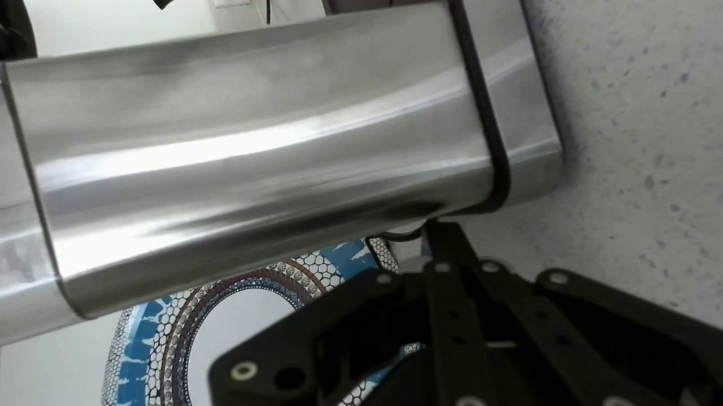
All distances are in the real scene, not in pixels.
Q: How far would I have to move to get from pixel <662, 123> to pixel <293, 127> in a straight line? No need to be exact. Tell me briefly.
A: Around 12 centimetres.
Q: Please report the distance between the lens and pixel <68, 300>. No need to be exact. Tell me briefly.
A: About 13 centimetres.
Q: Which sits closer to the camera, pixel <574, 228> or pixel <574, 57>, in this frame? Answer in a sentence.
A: Pixel <574, 57> is the nearer one.
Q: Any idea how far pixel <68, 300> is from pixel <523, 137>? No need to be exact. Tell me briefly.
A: Just about 17 centimetres.
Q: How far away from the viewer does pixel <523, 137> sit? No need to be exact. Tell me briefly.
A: Roughly 16 centimetres.
